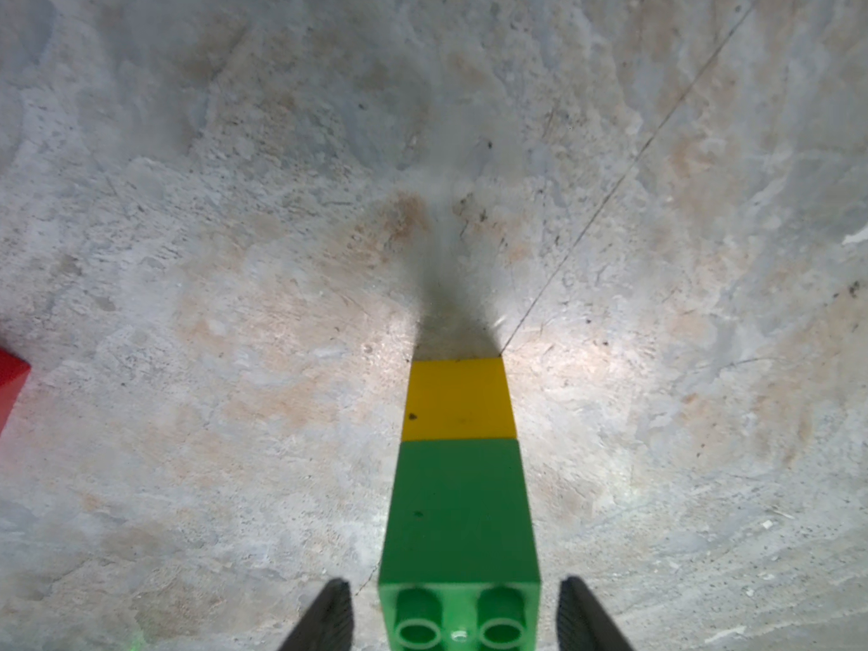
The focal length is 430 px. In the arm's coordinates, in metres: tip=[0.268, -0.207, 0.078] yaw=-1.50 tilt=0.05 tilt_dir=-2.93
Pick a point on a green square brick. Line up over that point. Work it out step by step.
Green square brick: pixel (458, 584)
Spot straight below the gripper: (453, 593)
Gap right in the image ≈ 0.001 m
Gap up in the image ≈ 0.015 m
Image right, in the arm's axes = (cos(yaw), sin(yaw)) = (cos(-1.50), sin(-1.50)) = (0.071, -0.997)
Image up, in the arm's axes = (-sin(yaw), cos(yaw)) = (0.997, 0.071)
Move = gap right × image right + gap up × image up = 0.001 × (0.071, -0.997) + 0.015 × (0.997, 0.071) = (0.015, 0.000) m
New position = tip + move = (0.268, -0.207) + (0.015, 0.000) = (0.283, -0.207) m
Distance to move = √(0.015² + 0.000²) = 0.015 m
Lined up already (within 0.02 m)? 0.015 < 0.02, so yes
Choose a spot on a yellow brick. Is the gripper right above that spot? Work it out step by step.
Yellow brick: pixel (458, 399)
Spot straight below the gripper: (453, 593)
Gap right in the image ≈ 0.002 m
Gap up in the image ≈ 0.016 m
Image right, in the arm's axes = (cos(yaw), sin(yaw)) = (cos(-1.50), sin(-1.50)) = (0.071, -0.997)
Image up, in the arm's axes = (-sin(yaw), cos(yaw)) = (0.997, 0.071)
Move = gap right × image right + gap up × image up = 0.002 × (0.071, -0.997) + 0.016 × (0.997, 0.071) = (0.016, -0.001) m
New position = tip + move = (0.268, -0.207) + (0.016, -0.001) = (0.284, -0.208) m
Distance to move = √(0.016² + (-0.001)²) = 0.016 m
Lined up (within 0.02 m)? 0.016 < 0.02, so yes
